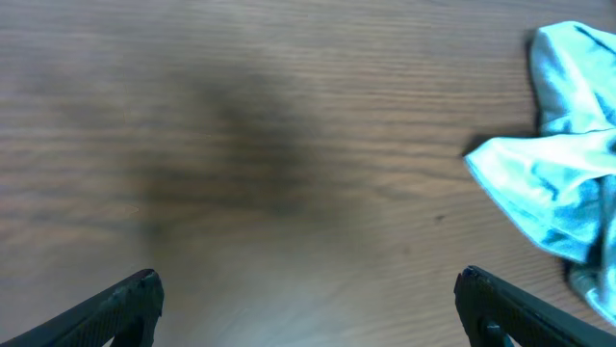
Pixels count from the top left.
* **camera-nearest of the surface at (156,212) and the surface at (360,162):** The surface at (156,212)
* **farther object (the surface at (596,209) | the surface at (425,24)):** The surface at (425,24)
* **nearer to lens (the surface at (149,290) / the surface at (474,160)):** The surface at (149,290)
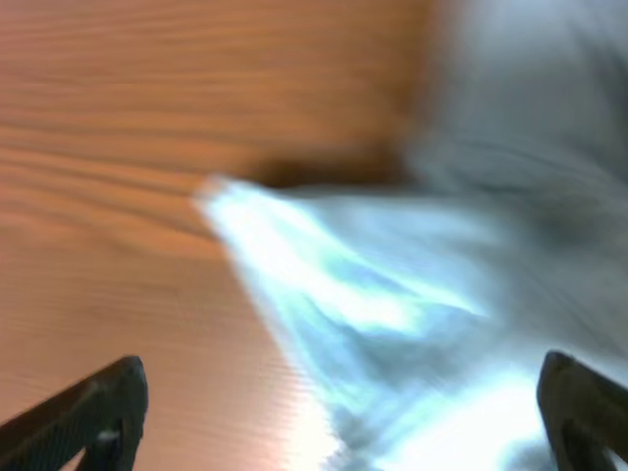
* **camera-nearest of the surface at (165,62) and the surface at (407,268):** The surface at (407,268)
* **farther object (the surface at (191,270) | the surface at (568,408)):** The surface at (191,270)
* **nearer to lens (the surface at (295,404) / the surface at (56,106)):** The surface at (295,404)
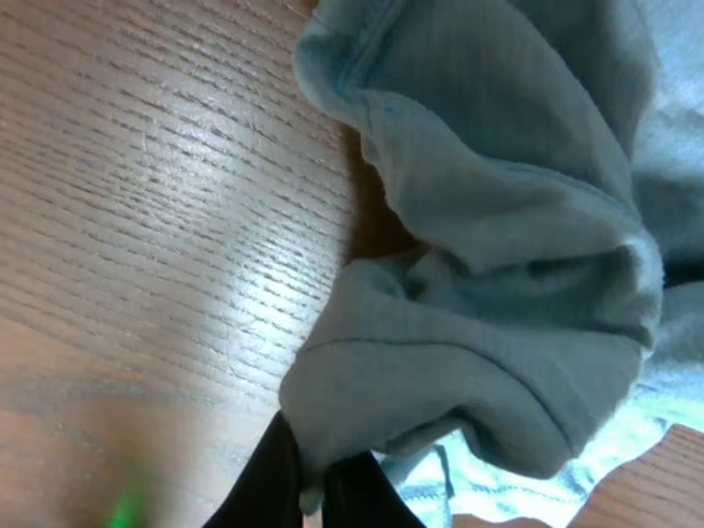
* **camera-nearest of the surface at (584,421) and the surface at (162,307):** The surface at (584,421)
* **farther object (the surface at (24,147) | the surface at (85,415)):** The surface at (85,415)
* **nearer to lens (the surface at (687,206) / the surface at (580,121)):** The surface at (580,121)
